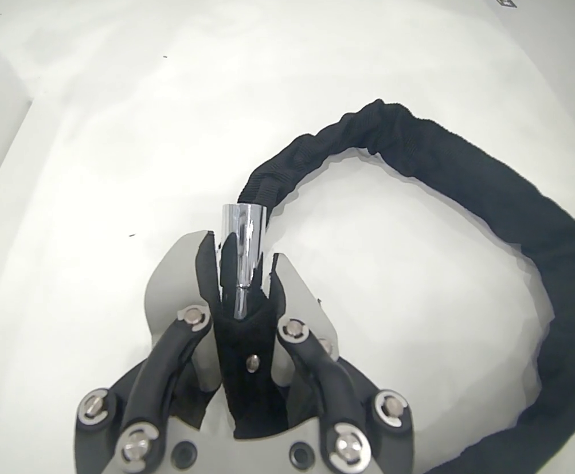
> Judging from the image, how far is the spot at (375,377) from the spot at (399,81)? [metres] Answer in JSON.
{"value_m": 0.226}
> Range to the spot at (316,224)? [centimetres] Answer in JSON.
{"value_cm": 16.4}
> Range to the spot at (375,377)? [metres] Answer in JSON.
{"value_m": 0.127}
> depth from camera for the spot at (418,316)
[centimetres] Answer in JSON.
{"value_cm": 14.4}
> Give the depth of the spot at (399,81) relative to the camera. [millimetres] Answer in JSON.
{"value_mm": 240}
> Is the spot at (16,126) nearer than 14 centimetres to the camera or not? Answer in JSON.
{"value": false}
